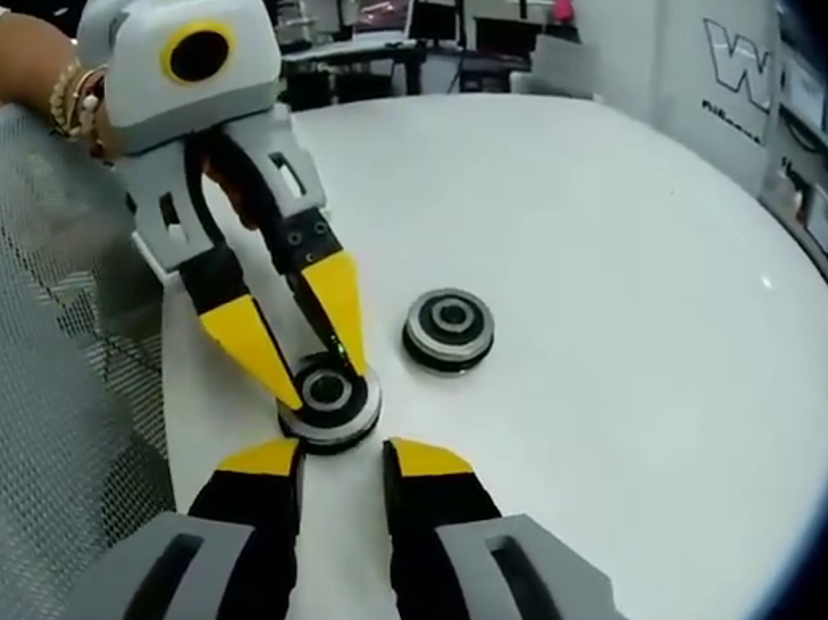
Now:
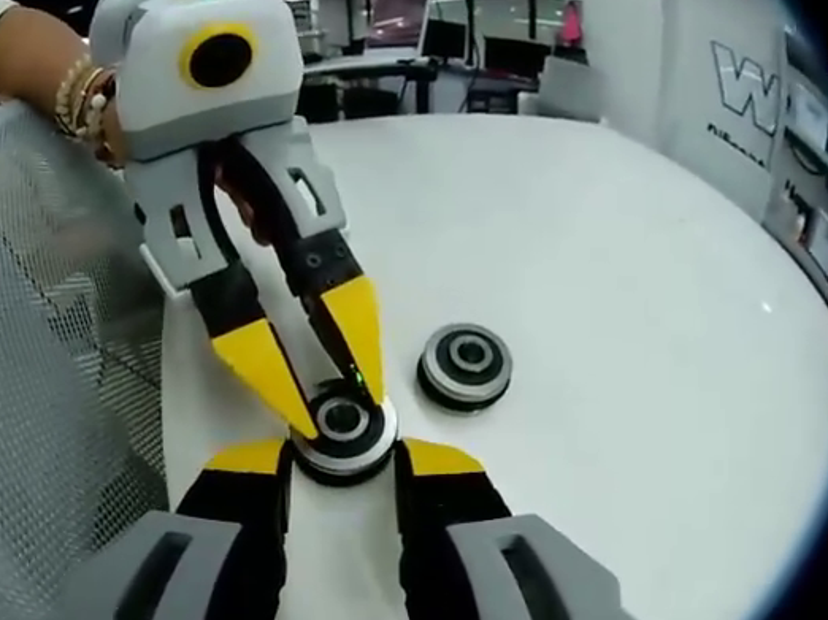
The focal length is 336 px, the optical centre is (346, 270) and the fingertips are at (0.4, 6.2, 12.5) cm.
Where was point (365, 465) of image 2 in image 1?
[348, 435]
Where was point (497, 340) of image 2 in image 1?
[478, 302]
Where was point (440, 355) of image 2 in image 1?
[423, 318]
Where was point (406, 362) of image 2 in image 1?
[391, 324]
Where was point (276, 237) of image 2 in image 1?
[263, 220]
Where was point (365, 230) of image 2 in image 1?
[352, 209]
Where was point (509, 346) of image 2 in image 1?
[491, 308]
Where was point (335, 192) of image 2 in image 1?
[315, 174]
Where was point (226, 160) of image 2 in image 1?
[213, 151]
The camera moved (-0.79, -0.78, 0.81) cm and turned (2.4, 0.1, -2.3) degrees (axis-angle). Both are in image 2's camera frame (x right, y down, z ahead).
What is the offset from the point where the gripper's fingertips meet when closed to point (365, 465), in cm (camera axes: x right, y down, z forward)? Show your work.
In image 1: (348, 435)
Lens distortion: too large to triangulate
Estimated depth ~ 10.5 cm
Right of the camera ~ 0.7 cm
Down from the camera ~ 6.9 cm
Offset = (right, down, depth) - fingertips = (0.7, 6.9, 10.5) - (0.4, 6.2, 12.5) = (0.3, 0.7, -2.0) cm
Between the fingers? yes
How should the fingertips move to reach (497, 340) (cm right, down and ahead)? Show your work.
In image 1: (478, 302)
Lens distortion: too large to triangulate
Estimated depth ~ 14.1 cm
Right of the camera ~ 6.9 cm
Down from the camera ~ 3.2 cm
Offset = (right, down, depth) - fingertips = (6.9, 3.2, 14.1) - (0.4, 6.2, 12.5) = (6.5, -3.0, 1.6) cm
Between the fingers? no
